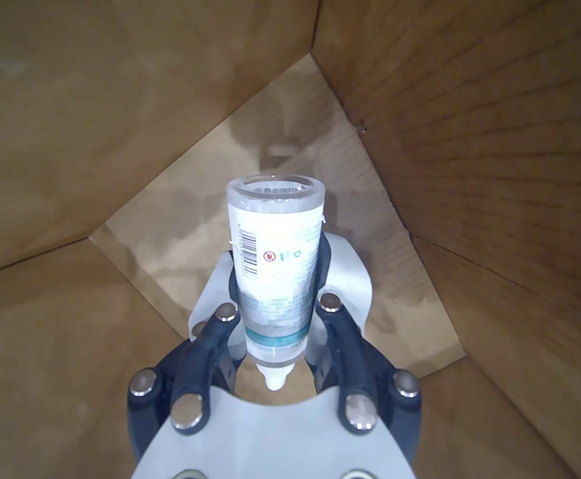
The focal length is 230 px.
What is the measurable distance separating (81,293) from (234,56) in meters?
0.18

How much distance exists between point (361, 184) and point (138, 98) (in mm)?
136

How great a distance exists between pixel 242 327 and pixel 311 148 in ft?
0.40

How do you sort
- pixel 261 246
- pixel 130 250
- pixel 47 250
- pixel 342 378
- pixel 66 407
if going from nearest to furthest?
pixel 342 378, pixel 261 246, pixel 66 407, pixel 47 250, pixel 130 250

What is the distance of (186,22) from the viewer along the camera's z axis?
0.06 meters

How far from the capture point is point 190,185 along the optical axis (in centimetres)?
16.9

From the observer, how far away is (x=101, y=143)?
0.291 feet

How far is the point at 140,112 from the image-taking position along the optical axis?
8.8 centimetres

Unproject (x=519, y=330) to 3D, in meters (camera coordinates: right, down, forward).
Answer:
(0.107, 0.043, 0.103)

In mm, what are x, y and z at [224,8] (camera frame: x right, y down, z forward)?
(-20, -70, 65)

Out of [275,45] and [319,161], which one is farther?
[319,161]

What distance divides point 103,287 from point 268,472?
19.2cm

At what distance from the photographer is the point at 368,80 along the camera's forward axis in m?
0.10

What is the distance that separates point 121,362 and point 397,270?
21.9 centimetres

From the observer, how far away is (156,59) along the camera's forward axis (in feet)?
0.22

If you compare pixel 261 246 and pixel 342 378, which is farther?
pixel 261 246

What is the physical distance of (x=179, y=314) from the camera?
207 mm

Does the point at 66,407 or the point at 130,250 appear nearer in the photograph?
the point at 66,407

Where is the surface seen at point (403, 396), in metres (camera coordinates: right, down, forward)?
(0.033, 0.046, 0.065)

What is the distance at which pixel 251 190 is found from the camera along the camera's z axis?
90 mm

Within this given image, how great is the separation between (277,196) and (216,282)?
0.157ft

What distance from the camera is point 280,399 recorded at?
0.23 meters

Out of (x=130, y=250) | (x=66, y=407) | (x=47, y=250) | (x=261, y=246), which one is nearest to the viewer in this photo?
(x=261, y=246)
